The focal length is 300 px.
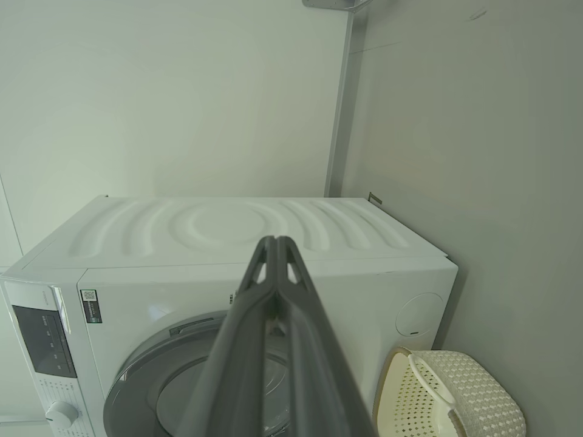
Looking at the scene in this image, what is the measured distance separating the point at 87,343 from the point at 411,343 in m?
0.59

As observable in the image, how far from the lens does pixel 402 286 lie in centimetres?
53.2

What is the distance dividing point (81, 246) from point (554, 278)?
770 millimetres

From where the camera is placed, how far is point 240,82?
36.00 inches

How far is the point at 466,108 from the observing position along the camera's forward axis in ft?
1.95

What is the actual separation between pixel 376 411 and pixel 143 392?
449 mm

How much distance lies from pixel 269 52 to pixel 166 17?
30.1 cm

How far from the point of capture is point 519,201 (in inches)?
18.86

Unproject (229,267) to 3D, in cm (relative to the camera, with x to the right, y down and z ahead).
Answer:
(-10.7, 8.4, 49.9)

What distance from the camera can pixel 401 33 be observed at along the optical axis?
2.697ft

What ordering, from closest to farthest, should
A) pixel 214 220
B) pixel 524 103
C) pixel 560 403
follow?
pixel 560 403, pixel 524 103, pixel 214 220

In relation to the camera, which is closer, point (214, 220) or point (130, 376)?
point (130, 376)

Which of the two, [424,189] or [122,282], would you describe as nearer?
[122,282]

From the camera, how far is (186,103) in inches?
35.32

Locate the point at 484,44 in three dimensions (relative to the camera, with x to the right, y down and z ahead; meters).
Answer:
(0.338, -0.307, 0.563)

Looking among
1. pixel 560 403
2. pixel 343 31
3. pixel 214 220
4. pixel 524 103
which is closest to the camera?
pixel 560 403

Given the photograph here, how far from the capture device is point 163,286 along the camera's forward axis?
1.485 ft

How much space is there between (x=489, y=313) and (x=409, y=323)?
128mm

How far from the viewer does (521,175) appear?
480 millimetres

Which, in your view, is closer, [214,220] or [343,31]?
[214,220]

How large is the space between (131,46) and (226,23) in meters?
0.28

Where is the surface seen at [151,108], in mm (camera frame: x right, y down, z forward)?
(-422, -332, 880)

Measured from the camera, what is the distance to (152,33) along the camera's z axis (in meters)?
0.83
